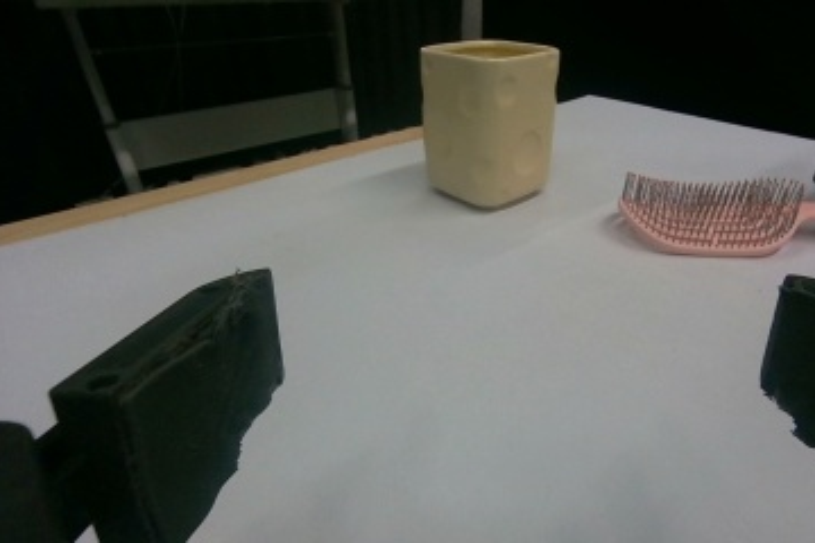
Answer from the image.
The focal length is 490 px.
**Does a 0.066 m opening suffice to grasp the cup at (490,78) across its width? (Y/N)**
N.

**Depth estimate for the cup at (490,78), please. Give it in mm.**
321 mm.

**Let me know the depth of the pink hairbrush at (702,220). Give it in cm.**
33.4 cm.

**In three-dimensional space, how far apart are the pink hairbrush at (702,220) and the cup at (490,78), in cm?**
17.3 cm.

